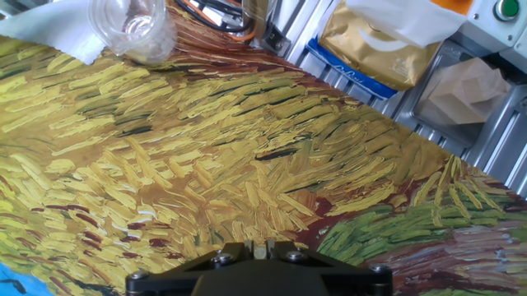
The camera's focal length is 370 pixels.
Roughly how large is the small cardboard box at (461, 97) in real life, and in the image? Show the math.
True size ≈ 9.5 cm
Endpoints: (446, 120), (485, 64)
Size in pixels = √((485 − 446)² + (120 − 64)²) = 68 px
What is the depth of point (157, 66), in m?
0.518
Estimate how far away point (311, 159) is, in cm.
53.6
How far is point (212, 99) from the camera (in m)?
0.525
